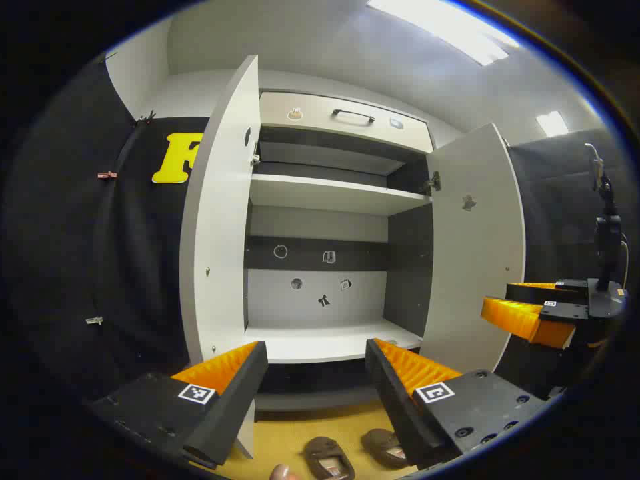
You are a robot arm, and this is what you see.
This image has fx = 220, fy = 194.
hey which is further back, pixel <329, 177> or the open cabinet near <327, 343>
Pixel <329, 177>
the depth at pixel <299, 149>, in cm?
60.6 centimeters
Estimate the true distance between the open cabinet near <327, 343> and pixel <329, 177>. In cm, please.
63.3 centimeters
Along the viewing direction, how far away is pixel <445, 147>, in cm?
45.6 centimeters
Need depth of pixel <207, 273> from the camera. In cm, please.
19.5 centimeters
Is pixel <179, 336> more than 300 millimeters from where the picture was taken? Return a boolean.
True
